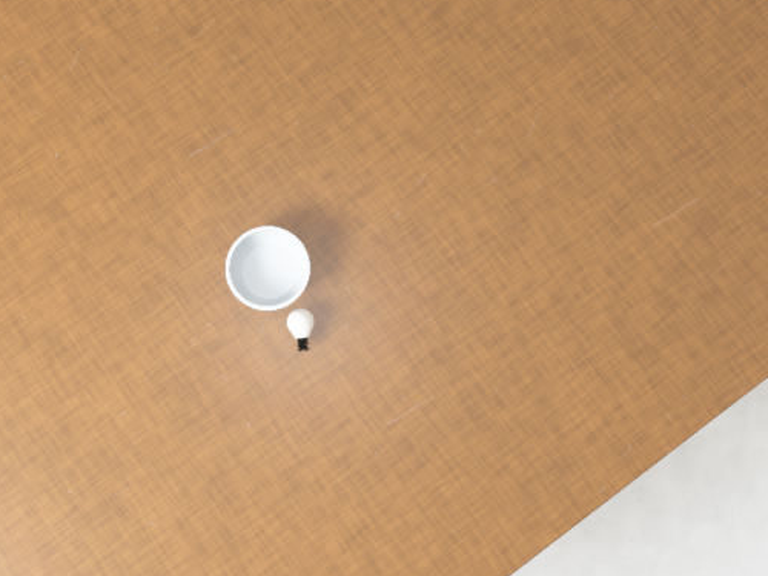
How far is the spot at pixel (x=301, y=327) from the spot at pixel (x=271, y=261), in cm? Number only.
8.4

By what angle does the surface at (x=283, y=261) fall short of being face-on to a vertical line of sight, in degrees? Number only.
1

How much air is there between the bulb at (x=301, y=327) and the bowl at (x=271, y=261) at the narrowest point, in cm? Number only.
0.9

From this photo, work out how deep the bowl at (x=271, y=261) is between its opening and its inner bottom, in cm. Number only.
3.0

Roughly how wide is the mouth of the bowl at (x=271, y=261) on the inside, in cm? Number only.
8.3

